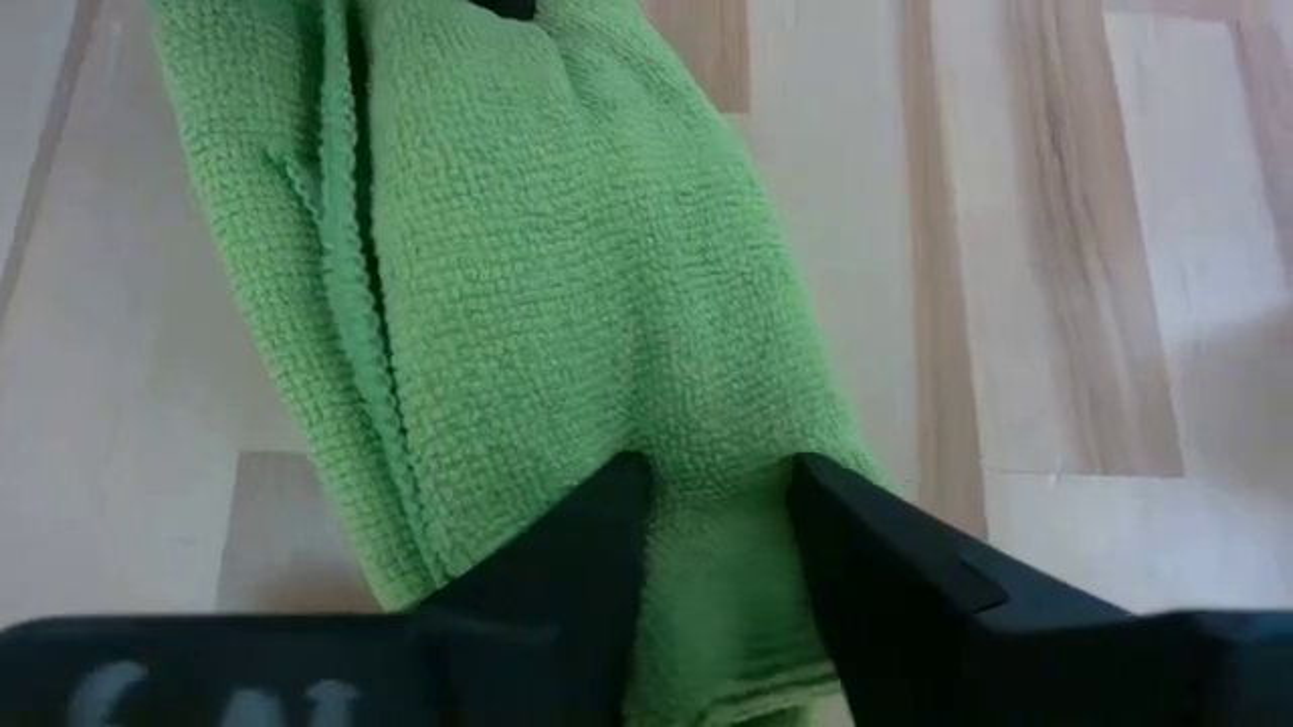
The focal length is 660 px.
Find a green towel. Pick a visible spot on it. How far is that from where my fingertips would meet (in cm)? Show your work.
Where the fingertips would meet: pixel (712, 485), depth ≈ 11.0 cm
Green towel: pixel (518, 289), depth ≈ 10.1 cm
Forward = object depth - fingertip depth = 10.1 - 11.0 = -0.9 cm
Right of the fingertips ≈ -3.1 cm
Down from the fingertips ≈ -3.2 cm
Distance = √(forward² + right² + down²) = √((-0.9)² + (-3.1)² + (-3.2)²) = 4.5 cm
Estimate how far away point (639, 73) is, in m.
0.115
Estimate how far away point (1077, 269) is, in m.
0.126
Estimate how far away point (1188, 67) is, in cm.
13.8
